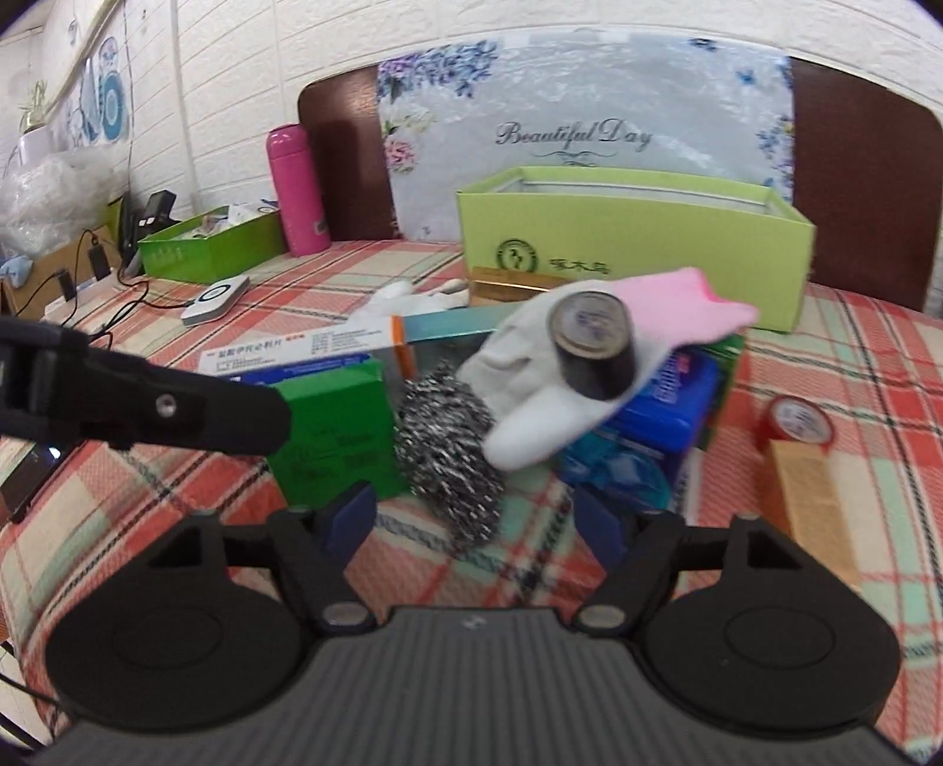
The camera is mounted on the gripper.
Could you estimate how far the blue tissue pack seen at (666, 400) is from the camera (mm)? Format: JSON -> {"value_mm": 148}
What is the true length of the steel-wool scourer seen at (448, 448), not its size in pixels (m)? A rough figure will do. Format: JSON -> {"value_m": 0.07}
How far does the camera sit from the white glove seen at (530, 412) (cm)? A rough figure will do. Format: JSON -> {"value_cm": 16}
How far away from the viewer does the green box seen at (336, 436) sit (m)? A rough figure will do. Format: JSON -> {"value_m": 0.18}
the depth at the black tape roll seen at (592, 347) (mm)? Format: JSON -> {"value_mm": 144}
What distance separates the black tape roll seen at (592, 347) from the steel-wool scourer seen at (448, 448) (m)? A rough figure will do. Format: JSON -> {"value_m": 0.06}
